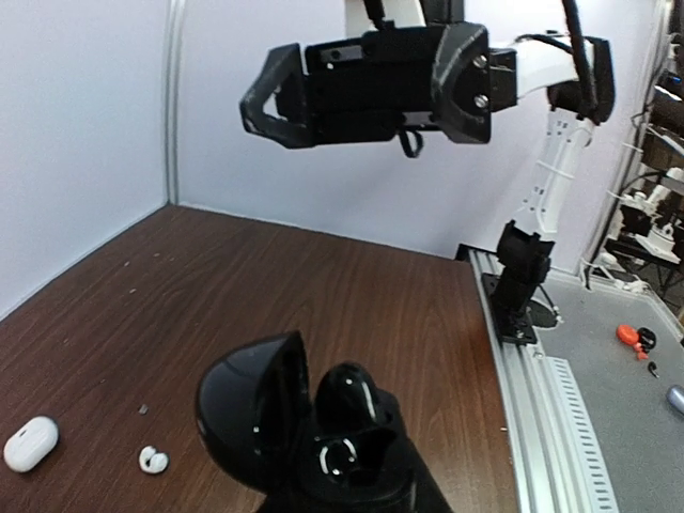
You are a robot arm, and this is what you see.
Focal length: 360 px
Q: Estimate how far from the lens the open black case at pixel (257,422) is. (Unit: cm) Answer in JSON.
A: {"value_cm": 6.2}
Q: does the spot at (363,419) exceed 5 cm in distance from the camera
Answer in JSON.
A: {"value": true}
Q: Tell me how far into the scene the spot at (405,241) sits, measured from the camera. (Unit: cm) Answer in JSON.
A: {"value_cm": 79.2}
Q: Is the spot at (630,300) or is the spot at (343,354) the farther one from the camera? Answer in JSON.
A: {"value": "spot at (630,300)"}
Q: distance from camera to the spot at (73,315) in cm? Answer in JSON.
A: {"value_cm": 40.3}
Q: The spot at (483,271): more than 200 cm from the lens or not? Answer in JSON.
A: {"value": false}
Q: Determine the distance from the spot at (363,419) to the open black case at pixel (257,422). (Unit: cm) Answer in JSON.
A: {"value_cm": 2.3}
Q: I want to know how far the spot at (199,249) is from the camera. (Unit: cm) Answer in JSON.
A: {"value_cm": 61.1}
